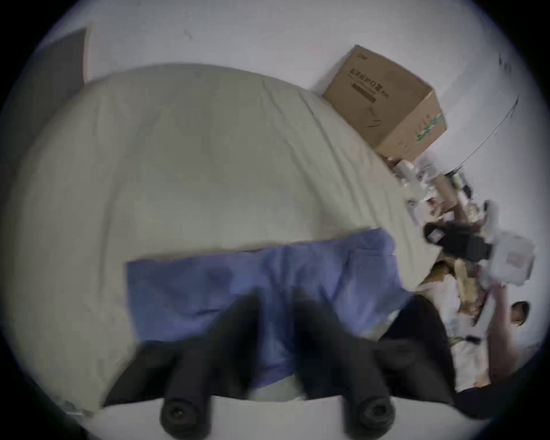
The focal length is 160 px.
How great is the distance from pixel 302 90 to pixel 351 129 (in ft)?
1.37

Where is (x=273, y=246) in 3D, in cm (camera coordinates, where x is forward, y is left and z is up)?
(22.9, 0.2, -3.7)

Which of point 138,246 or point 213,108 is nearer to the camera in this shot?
point 138,246

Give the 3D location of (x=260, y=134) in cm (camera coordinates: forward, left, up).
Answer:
(35.3, 3.3, 20.1)

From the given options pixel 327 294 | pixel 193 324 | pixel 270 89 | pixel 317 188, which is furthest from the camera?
pixel 270 89

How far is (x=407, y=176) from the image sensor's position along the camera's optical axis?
0.78 m

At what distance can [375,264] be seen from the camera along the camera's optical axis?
0.24 meters

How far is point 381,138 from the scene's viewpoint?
0.66 m

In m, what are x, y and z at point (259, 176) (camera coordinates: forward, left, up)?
(0.284, 0.027, 0.077)

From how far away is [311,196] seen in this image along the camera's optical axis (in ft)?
1.02

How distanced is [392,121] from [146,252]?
0.99 metres

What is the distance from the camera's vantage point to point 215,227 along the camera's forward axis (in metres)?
0.21

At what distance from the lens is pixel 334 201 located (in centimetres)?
33.5

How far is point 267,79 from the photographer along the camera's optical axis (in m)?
0.67

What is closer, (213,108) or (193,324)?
(193,324)

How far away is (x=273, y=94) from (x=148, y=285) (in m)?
0.72

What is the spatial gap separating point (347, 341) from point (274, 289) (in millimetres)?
138

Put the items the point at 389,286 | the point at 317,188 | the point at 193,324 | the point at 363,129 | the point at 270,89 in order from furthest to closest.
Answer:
the point at 363,129 > the point at 270,89 > the point at 317,188 > the point at 389,286 > the point at 193,324

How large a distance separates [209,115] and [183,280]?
1.194ft

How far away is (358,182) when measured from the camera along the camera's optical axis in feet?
1.39

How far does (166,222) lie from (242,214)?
0.11 metres

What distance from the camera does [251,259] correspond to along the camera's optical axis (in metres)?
0.19

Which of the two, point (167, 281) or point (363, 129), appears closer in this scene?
point (167, 281)
